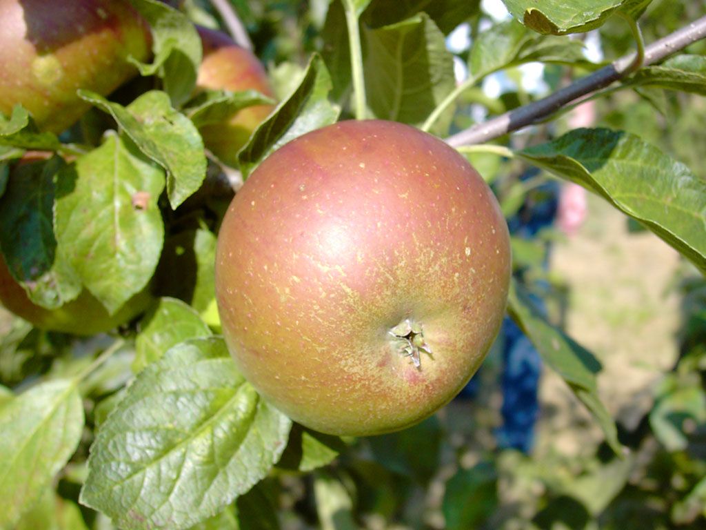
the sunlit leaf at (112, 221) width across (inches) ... 1
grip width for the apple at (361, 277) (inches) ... 3
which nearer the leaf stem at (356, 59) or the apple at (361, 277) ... apple
